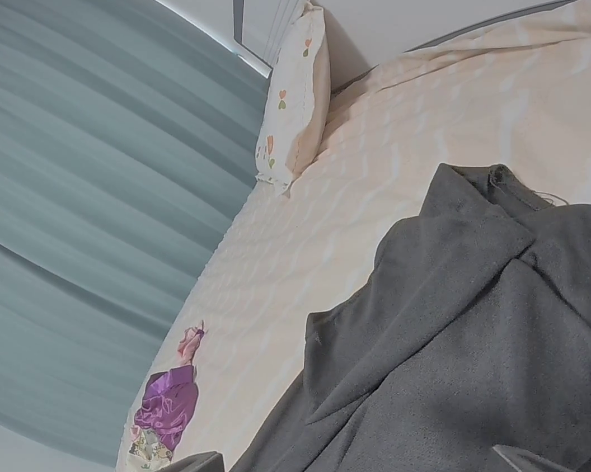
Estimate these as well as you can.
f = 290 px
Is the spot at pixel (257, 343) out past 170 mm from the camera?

Yes.

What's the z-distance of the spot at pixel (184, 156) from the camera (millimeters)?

1554 mm.

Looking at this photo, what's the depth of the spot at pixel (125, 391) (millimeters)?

1802 mm.

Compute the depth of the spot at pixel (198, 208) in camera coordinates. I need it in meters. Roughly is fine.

1.64 m.

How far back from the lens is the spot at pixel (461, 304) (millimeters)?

131 mm.

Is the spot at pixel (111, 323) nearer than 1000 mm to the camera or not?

No.

